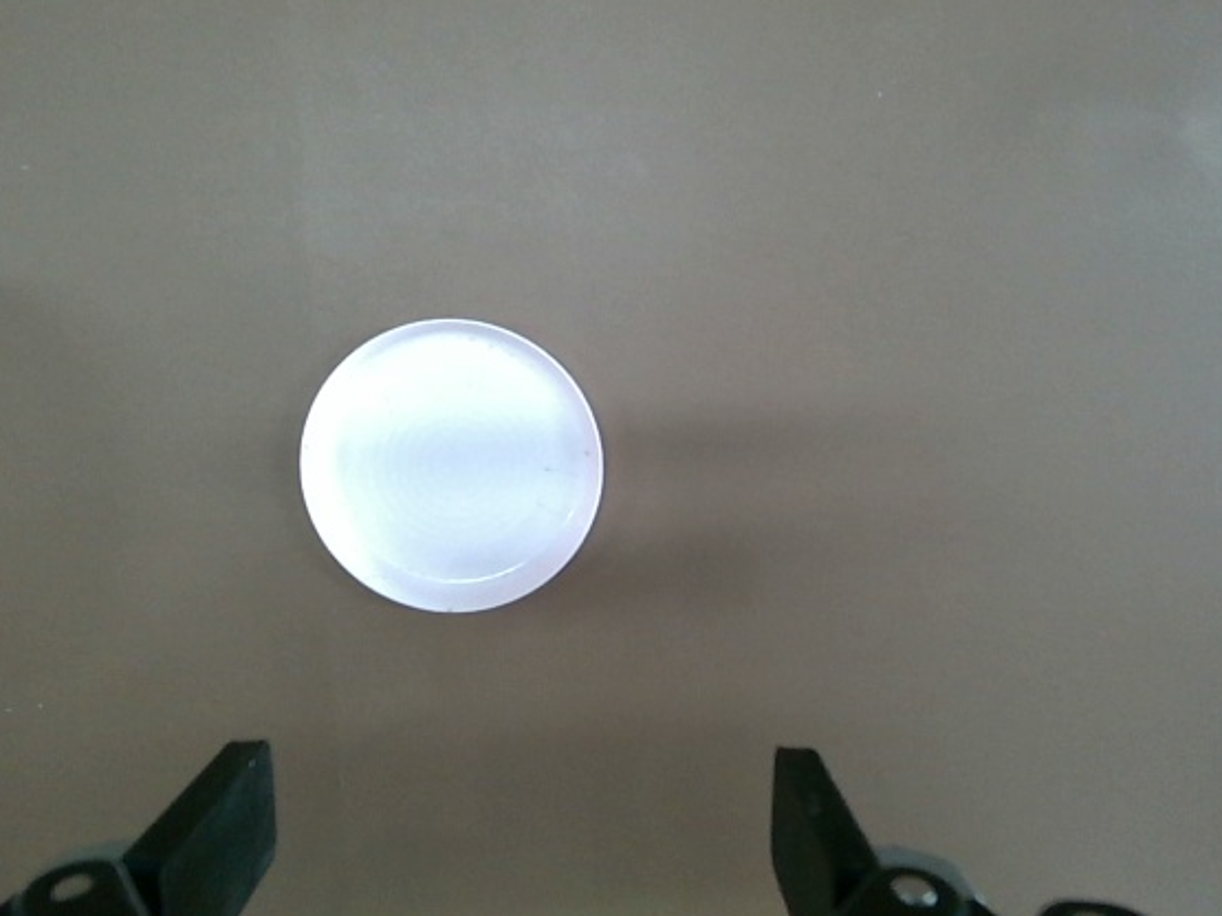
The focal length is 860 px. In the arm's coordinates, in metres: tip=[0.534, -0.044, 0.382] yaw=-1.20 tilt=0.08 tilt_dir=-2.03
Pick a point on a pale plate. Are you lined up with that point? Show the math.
Pale plate: pixel (454, 465)
Where the gripper would land: (533, 448)
Offset right in the picture ≈ -0.050 m
Offset up in the picture ≈ -0.011 m
Picture right, in the arm's axes = (cos(yaw), sin(yaw)) = (cos(-1.20), sin(-1.20)) = (0.362, -0.932)
Picture up, in the arm's axes = (-sin(yaw), cos(yaw)) = (0.932, 0.362)
Move = offset right * picture right + offset up * picture up = -0.050 * (0.362, -0.932) + (-0.011) * (0.932, 0.362) = (-0.028, 0.043) m
Goal = tip + move = (0.534, -0.044) + (-0.028, 0.043) = (0.506, -0.001) m
Length of the move = sqrt((-0.028)^2 + 0.043^2) = 0.051 m
Lined up (within 0.02 m)? 0.051 >= 0.02, so no
